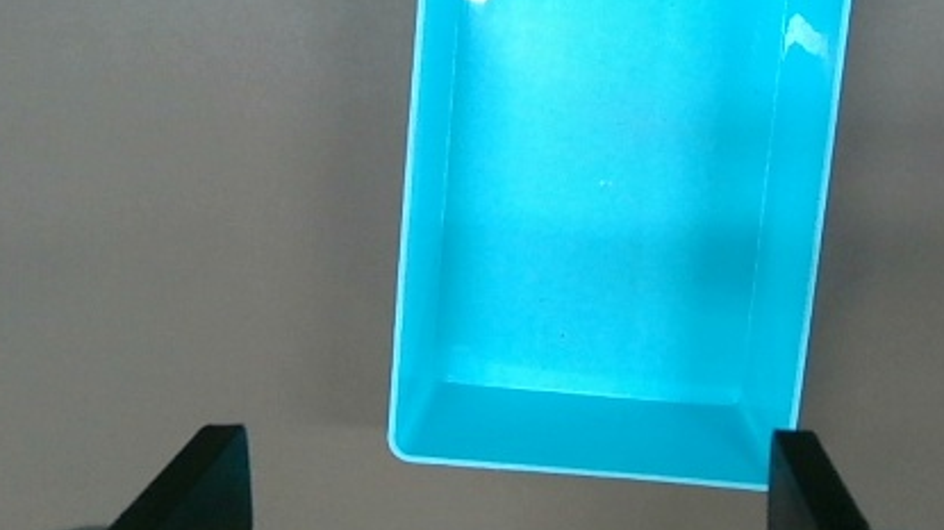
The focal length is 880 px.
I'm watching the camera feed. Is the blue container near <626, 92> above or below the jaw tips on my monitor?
above
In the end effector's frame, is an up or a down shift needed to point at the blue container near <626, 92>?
up
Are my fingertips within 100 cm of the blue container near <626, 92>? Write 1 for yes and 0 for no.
1
